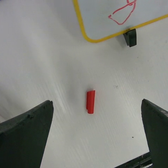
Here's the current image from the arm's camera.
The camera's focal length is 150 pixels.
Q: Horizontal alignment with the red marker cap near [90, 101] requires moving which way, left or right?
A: left
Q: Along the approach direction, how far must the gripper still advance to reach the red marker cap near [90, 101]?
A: 66mm
